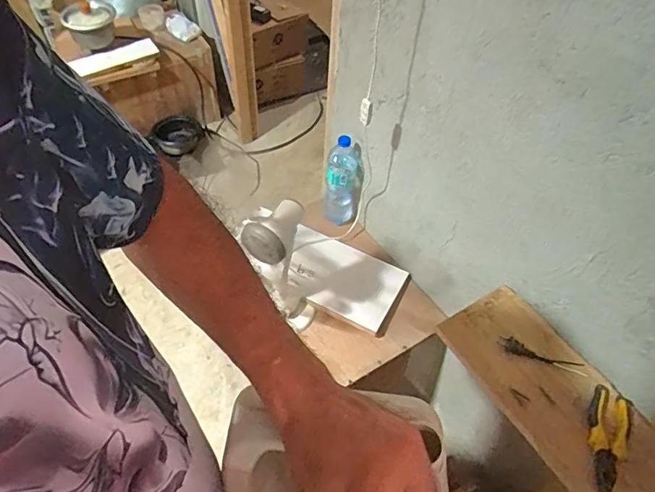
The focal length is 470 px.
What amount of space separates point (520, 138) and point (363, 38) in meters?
0.393

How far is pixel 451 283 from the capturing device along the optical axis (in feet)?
3.482

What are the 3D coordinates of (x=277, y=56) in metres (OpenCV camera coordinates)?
(-0.231, -0.876, 2.124)

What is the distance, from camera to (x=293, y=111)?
2.196 m

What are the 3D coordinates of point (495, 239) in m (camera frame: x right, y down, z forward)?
(0.318, -0.013, 0.899)

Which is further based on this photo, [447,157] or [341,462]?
[447,157]

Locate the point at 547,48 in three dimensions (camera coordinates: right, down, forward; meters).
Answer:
(0.309, -0.278, 0.657)

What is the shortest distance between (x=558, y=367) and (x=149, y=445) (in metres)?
0.706

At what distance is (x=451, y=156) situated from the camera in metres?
0.897

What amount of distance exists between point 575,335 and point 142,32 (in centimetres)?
193.8

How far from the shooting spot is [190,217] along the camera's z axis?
1.238ft

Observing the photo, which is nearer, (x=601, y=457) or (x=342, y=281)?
(x=601, y=457)

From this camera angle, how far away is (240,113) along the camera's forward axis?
2022 mm

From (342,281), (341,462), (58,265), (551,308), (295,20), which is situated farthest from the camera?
(295,20)

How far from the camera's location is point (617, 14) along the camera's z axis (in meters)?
0.563

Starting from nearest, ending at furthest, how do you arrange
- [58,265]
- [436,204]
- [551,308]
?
[58,265]
[551,308]
[436,204]

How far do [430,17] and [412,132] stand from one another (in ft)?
0.800

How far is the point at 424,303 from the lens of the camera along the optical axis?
116.6 centimetres

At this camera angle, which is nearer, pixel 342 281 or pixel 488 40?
pixel 488 40

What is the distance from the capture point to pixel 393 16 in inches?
33.65

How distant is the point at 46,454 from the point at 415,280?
3.404 ft

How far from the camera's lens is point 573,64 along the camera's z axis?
64.4cm

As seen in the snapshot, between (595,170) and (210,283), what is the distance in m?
0.579
